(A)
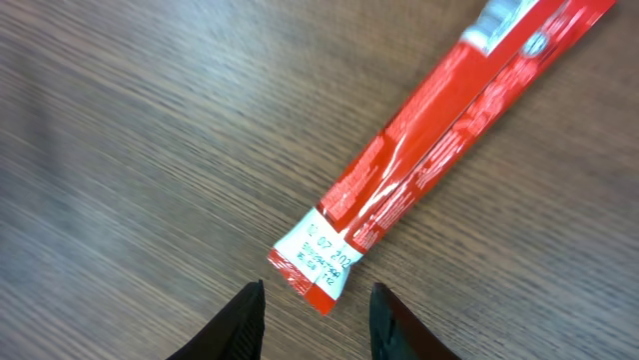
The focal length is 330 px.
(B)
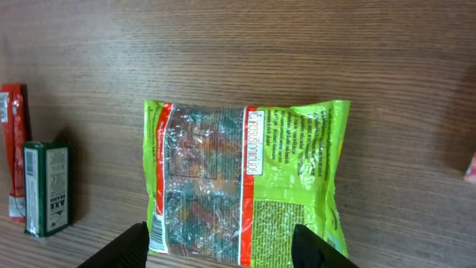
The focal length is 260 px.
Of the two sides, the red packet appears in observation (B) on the left.
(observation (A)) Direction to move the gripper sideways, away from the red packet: left.
